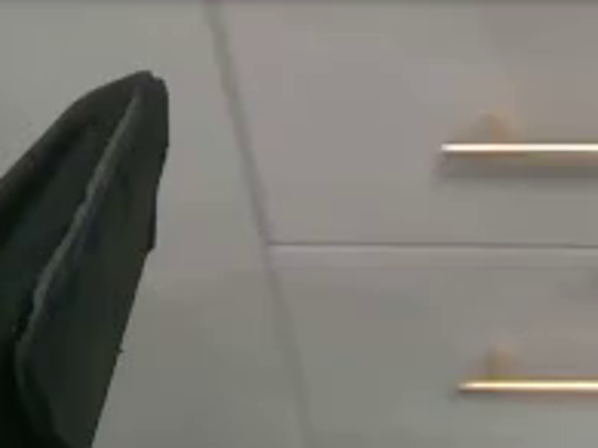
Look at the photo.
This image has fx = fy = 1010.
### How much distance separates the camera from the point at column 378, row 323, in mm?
771

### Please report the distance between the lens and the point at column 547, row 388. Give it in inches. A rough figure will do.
30

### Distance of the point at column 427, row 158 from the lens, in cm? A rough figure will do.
63

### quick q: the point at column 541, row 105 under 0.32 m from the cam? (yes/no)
No.

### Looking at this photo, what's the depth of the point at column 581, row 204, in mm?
639

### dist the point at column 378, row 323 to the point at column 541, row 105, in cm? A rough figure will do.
25

